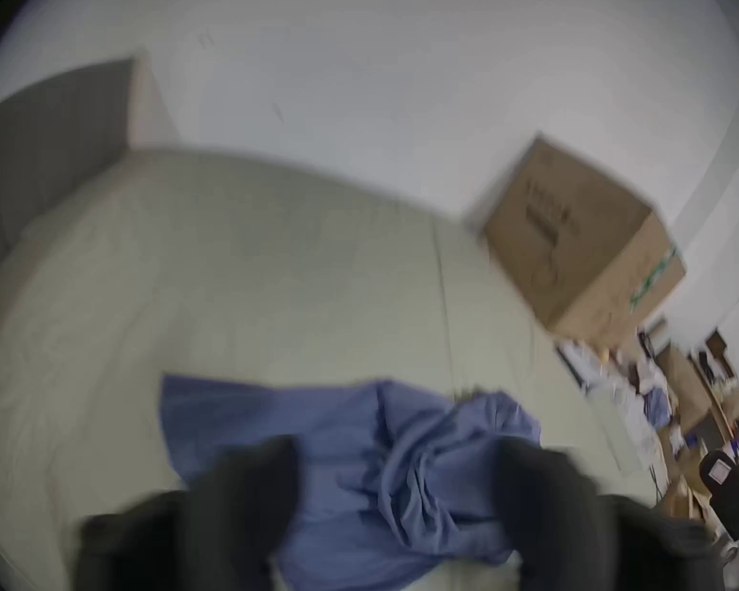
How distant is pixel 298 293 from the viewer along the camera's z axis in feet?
1.46

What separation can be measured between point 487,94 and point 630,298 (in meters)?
0.86

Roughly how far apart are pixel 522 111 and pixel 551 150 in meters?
0.18

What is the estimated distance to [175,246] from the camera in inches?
16.26

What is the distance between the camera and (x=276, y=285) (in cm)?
43.8

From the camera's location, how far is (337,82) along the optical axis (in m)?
0.71

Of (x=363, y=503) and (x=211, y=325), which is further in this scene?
(x=211, y=325)

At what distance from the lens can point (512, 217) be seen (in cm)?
95.1

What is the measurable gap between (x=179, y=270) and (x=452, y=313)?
20.85 inches

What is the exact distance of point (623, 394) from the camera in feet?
1.52

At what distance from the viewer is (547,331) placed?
27.34 inches

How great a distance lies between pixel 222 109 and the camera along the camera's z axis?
715 millimetres

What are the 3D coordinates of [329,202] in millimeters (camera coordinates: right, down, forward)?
(-112, -255, 721)

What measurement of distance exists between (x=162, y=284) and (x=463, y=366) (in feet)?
1.73

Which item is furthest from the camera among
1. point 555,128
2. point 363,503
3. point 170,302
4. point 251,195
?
point 555,128

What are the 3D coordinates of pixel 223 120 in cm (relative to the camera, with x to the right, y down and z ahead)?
(-52.0, -61.3, 74.3)

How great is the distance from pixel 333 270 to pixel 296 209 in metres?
0.23

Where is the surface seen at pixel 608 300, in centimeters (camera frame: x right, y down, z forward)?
(71.5, -0.1, 60.7)

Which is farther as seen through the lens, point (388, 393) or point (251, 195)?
point (251, 195)

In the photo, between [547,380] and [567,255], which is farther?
[567,255]

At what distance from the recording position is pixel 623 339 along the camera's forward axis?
30.38 inches

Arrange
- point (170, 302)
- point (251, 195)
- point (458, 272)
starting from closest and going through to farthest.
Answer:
point (170, 302) < point (251, 195) < point (458, 272)

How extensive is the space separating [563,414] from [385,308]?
1.542ft
